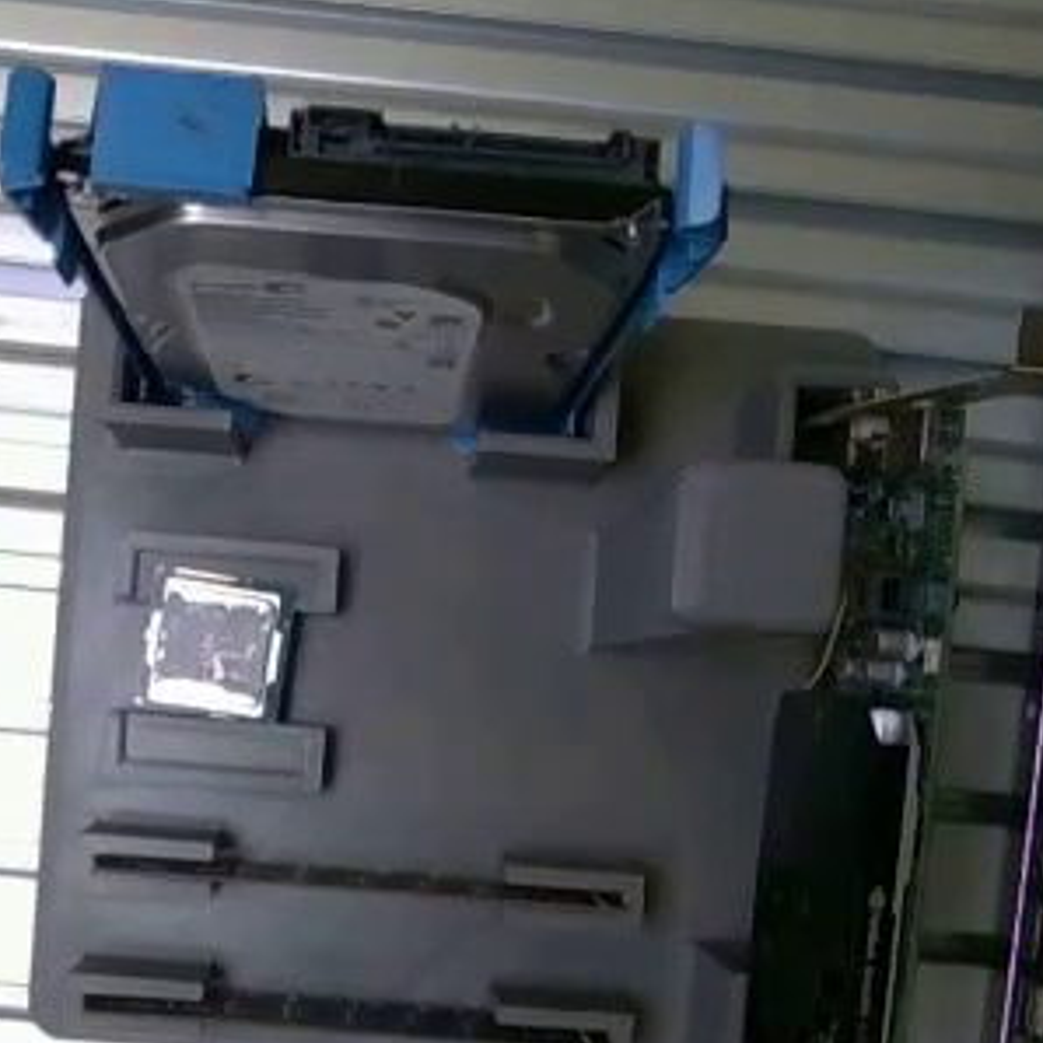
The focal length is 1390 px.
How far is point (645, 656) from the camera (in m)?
0.371
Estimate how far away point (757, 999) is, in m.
0.343
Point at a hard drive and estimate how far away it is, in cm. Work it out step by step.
Position in the image: (337, 267)
Opposite edges: (31, 223), (675, 292)
Span in pixels = sqrt((675 - 31)**2 + (292 - 223)**2) = 648 px
Physical span ~ 11.5 cm
Distance from the camera = focal length * physical span / span in pixels = 1390 * 11.5 / 648 = 24.7 cm
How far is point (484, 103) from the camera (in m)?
0.376
